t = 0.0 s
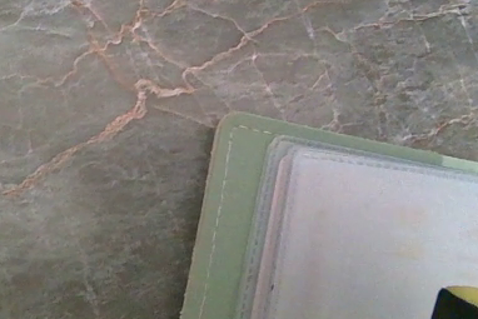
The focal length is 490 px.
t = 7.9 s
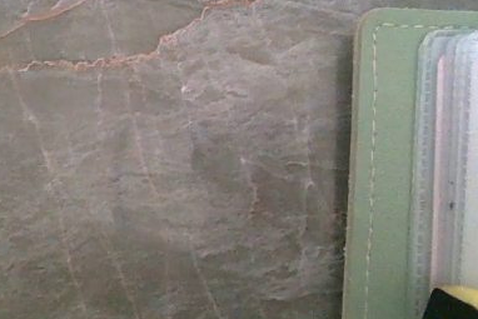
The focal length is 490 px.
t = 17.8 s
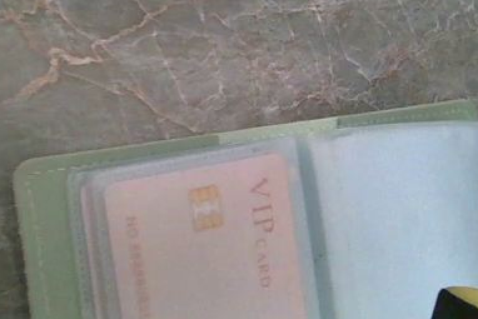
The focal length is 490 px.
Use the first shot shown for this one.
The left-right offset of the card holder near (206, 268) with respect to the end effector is 5 millimetres right.
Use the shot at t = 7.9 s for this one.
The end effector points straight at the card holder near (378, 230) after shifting 40 millimetres right and 8 millimetres up.
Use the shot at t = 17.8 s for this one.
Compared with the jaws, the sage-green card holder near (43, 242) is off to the left.
